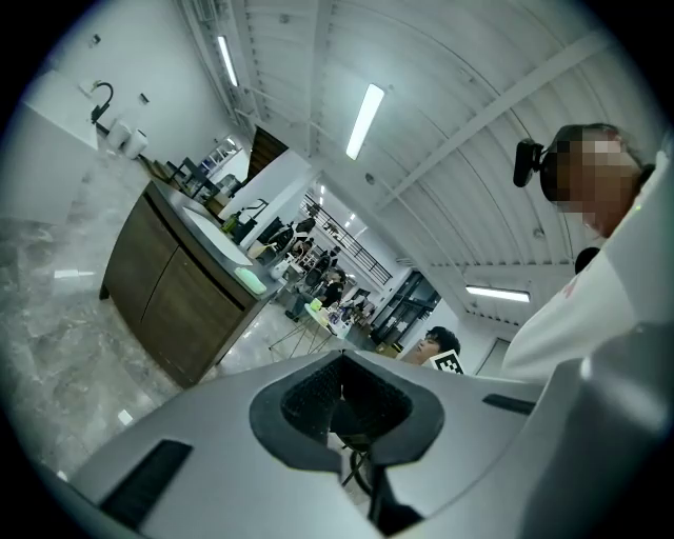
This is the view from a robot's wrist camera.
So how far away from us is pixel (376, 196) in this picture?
10 ft
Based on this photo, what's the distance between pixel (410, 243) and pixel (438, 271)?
3 ft
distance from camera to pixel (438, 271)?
11 ft
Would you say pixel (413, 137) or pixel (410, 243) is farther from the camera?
Pixel (410, 243)
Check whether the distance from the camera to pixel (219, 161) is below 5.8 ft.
No
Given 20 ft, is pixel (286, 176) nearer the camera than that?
Yes
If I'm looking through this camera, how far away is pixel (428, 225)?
9 ft
